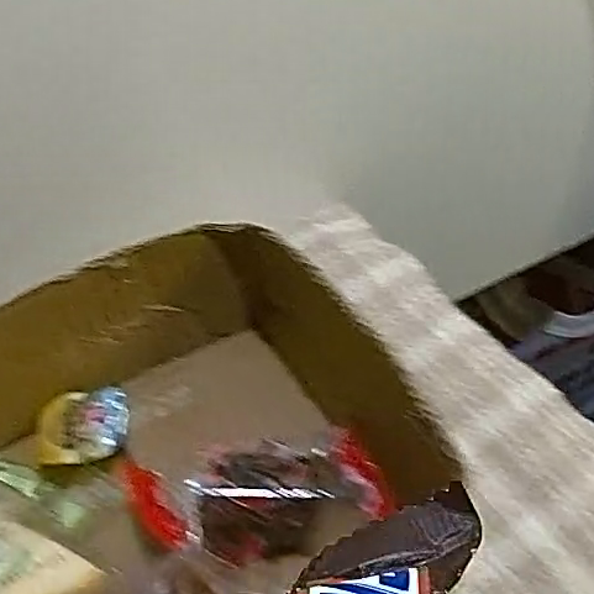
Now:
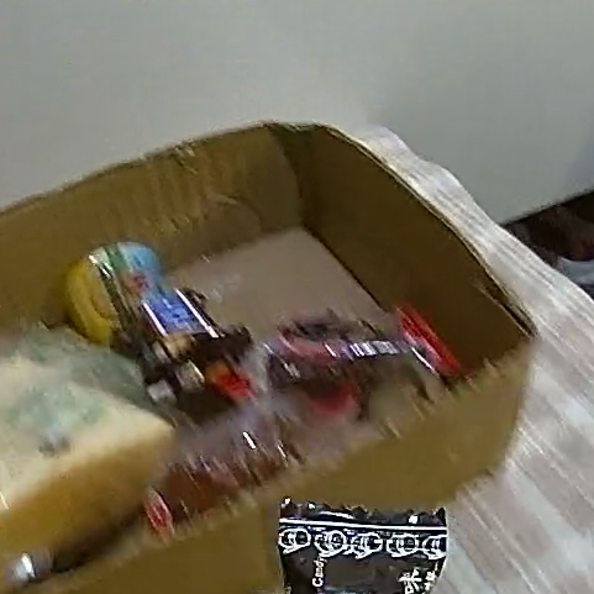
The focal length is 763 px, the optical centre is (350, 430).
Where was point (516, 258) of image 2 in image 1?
[474, 353]
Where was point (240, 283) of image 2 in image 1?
[186, 396]
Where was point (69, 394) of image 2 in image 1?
out of view
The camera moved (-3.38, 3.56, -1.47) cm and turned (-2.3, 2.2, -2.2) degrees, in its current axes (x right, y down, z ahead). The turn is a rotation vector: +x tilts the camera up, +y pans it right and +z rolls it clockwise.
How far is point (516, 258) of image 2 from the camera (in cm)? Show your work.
In image 1: (474, 353)
Lens distortion: too large to triangulate
Depth: about 34.9 cm
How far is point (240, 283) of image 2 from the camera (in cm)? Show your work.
In image 1: (186, 396)
Lens distortion: small
With the camera's turn undone = (186, 396) rotated by (2.3, -2.2, 2.2) degrees = (157, 358)
Disparity in x = 157 - 240 = -83 px
Pixels from centre = 157 - 350 = -193 px
Depth = (focal length * move right - pixels from centre * move ahead) / disparity = (763 * (-3.38) - (-193) * (-1.47)) / (-83) = (-2578.94 - 283.71) / (-83) = -2862.65 / (-83) = 34.5 cm
